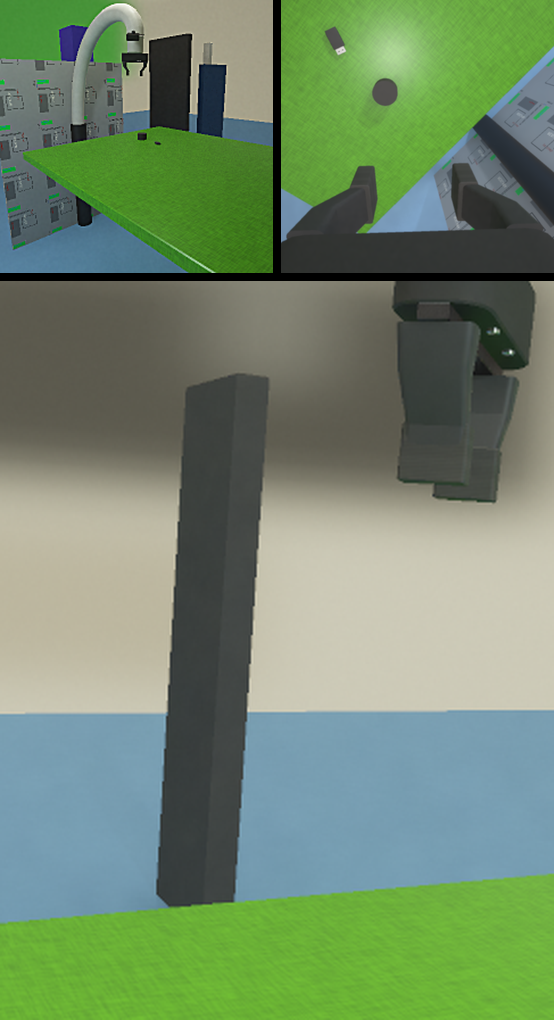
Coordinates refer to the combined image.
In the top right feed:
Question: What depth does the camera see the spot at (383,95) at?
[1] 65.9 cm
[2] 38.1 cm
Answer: 2

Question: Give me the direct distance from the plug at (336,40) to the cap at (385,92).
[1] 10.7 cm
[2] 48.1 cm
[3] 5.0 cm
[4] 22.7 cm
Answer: 1

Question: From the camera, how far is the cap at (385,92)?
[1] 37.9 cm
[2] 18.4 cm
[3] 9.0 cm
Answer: 1

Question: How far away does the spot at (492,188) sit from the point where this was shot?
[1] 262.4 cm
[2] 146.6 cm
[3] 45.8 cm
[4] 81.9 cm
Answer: 4

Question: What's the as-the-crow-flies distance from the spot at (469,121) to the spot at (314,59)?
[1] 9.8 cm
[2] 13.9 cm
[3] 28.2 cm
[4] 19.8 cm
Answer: 3

